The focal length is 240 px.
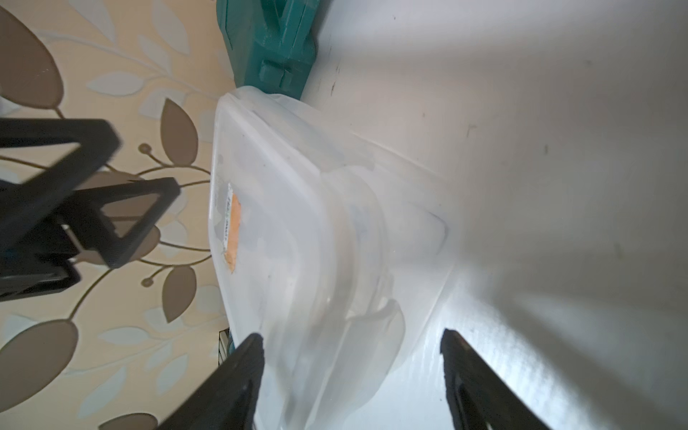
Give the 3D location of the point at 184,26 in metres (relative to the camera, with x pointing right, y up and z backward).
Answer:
(-0.298, 0.313, -0.437)

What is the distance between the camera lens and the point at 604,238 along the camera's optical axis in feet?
0.255

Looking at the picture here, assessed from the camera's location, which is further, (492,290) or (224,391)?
(492,290)

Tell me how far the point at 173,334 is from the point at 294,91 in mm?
561

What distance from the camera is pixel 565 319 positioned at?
0.085 metres

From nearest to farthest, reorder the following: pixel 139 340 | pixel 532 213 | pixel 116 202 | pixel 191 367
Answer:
pixel 532 213 → pixel 116 202 → pixel 139 340 → pixel 191 367

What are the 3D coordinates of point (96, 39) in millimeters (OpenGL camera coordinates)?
(-396, 250, -377)

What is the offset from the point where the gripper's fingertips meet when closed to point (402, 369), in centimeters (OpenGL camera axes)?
(3.1, -3.5, -4.5)

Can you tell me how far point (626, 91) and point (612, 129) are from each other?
0.010m

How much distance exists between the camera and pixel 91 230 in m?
0.160

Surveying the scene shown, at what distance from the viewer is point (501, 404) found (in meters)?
0.063

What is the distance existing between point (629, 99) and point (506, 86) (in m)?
0.036

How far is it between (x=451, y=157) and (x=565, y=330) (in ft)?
0.247

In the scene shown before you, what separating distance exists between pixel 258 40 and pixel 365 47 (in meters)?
0.092

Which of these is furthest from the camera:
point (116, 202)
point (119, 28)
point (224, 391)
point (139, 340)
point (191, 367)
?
point (191, 367)

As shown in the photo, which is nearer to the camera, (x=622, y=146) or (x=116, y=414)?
(x=622, y=146)

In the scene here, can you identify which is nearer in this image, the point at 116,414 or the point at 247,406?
the point at 247,406

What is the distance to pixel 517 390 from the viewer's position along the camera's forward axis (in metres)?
0.096

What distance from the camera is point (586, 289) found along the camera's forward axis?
0.266 feet

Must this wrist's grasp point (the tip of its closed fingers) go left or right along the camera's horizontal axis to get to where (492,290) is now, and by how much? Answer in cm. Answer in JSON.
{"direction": "right", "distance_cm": 6.1}

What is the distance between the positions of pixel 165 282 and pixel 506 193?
60.5cm

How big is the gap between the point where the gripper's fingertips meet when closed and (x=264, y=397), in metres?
0.069

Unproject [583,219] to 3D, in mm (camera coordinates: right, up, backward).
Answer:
(79, -3, -81)

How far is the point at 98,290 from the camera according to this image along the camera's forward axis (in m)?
0.432

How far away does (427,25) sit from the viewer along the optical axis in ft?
0.406

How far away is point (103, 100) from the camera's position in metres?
0.394

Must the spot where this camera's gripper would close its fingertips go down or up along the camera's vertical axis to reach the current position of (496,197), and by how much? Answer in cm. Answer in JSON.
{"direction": "up", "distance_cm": 5.6}
